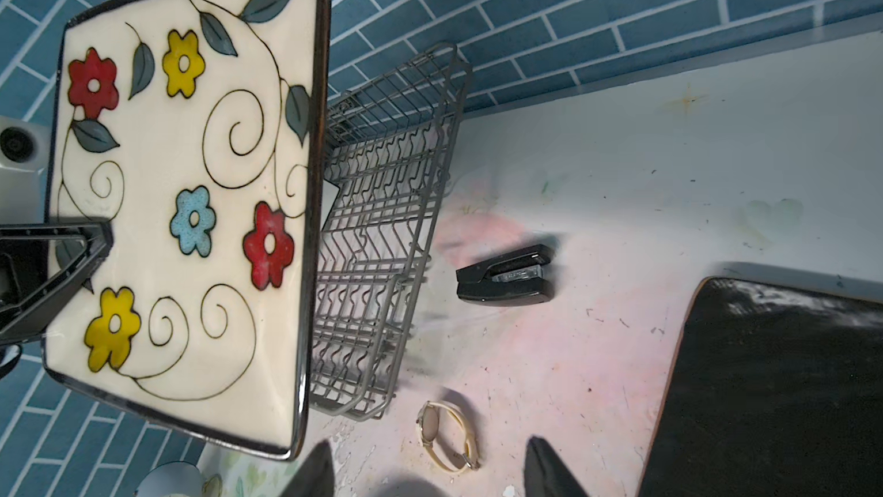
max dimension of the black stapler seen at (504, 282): 89 mm
